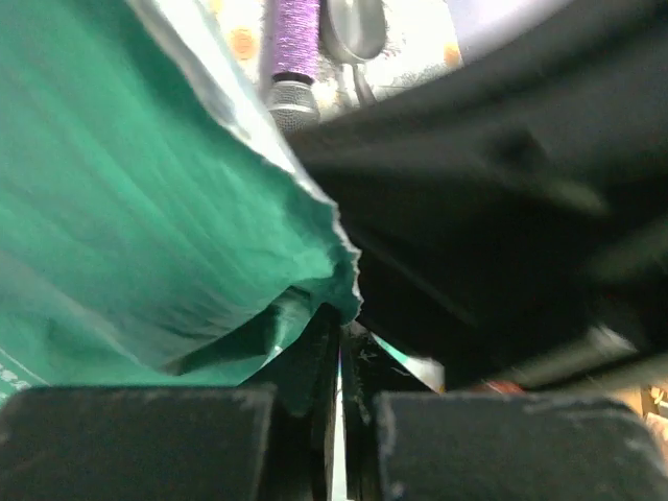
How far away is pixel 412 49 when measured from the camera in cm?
56.8

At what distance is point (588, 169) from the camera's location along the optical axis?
2.56 inches

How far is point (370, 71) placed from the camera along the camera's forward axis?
0.522 meters

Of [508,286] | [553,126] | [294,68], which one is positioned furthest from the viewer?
[294,68]

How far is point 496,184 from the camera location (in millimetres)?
75

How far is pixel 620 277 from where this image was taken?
2.98 inches

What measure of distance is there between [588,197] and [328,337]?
63mm

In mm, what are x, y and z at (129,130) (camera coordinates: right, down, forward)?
(-43, -25, 95)

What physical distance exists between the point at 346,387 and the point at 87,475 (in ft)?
0.180

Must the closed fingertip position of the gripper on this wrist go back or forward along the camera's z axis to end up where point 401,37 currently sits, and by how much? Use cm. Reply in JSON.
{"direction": "forward", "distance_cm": 40.1}

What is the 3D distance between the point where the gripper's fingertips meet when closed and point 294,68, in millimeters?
319

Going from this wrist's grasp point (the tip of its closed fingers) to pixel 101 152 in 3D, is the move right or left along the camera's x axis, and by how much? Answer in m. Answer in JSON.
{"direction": "left", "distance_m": 0.054}

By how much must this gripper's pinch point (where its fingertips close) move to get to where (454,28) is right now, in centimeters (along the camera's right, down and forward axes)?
(16.7, -33.0, 47.2)

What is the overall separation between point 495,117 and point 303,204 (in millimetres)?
41

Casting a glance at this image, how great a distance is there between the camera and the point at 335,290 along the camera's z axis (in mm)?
117

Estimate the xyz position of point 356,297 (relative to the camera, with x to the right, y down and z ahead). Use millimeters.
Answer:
(6, 12, 114)

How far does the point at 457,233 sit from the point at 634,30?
0.045m

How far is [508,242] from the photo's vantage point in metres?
0.091

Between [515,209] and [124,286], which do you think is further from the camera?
[124,286]

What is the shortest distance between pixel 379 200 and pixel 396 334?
0.142 feet

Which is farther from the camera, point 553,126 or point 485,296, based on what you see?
point 485,296

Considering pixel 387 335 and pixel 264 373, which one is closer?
pixel 264 373

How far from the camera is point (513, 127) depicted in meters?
0.073

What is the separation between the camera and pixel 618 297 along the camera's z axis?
80 mm

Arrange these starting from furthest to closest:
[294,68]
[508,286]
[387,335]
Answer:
1. [294,68]
2. [387,335]
3. [508,286]

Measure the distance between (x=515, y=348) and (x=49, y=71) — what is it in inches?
4.34

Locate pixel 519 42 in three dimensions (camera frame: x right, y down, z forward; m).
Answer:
(0.034, -0.038, 0.081)
